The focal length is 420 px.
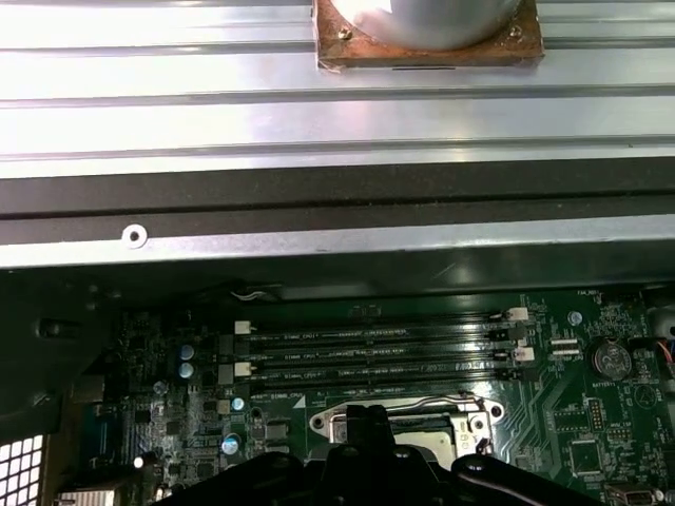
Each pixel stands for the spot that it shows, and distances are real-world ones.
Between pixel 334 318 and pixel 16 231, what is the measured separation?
163 mm

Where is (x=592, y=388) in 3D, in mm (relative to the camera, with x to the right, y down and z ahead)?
(140, 71, 226)

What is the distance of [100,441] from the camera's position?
0.669 ft

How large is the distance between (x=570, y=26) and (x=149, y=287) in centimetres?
33.0

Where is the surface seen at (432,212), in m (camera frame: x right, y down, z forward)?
(0.020, -0.010, 0.087)

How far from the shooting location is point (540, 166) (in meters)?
0.088

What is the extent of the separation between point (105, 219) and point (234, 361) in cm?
14.9

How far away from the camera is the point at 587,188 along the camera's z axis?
0.289 feet

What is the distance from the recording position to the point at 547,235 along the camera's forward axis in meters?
0.088

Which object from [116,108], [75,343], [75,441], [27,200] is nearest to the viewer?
[27,200]

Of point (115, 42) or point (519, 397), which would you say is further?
point (115, 42)

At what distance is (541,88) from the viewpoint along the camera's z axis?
0.947 feet

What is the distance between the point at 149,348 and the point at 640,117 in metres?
0.348

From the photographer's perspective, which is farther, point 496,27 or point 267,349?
point 496,27

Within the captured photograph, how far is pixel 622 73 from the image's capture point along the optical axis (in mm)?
291

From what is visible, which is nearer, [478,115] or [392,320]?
[392,320]

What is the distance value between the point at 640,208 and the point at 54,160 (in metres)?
0.308

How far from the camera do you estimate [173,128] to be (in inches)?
10.82

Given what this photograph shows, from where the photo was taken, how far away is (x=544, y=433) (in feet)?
0.720

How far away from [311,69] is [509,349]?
8.61 inches

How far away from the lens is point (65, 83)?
27.9cm

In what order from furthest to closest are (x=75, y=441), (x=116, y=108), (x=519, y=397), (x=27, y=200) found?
(x=116, y=108), (x=519, y=397), (x=75, y=441), (x=27, y=200)

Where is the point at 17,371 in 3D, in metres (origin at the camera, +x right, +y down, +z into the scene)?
(-0.102, 0.036, 0.132)
